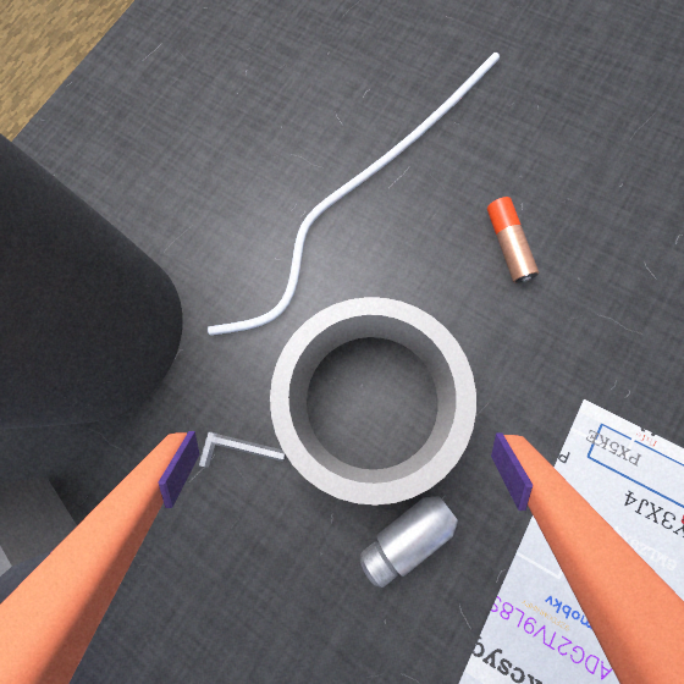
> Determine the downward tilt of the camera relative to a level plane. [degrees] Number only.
77
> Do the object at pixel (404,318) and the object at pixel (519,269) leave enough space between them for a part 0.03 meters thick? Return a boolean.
True
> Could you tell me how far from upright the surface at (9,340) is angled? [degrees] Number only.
1
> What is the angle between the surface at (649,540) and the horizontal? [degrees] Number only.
0
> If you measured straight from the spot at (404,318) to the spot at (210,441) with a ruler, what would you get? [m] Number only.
0.13
